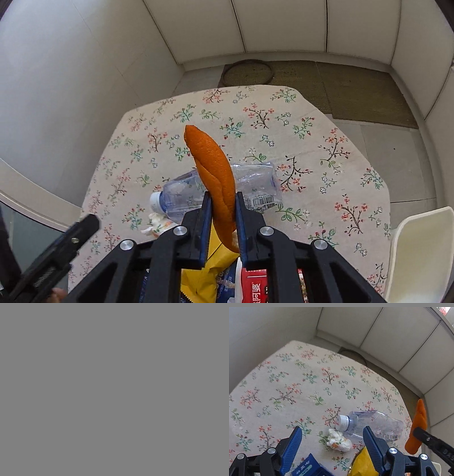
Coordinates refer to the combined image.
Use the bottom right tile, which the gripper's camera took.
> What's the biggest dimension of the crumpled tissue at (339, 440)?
~2.0 in
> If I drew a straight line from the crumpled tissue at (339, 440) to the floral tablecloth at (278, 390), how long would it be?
~6.8 in
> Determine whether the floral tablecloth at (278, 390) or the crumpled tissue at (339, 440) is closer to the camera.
The crumpled tissue
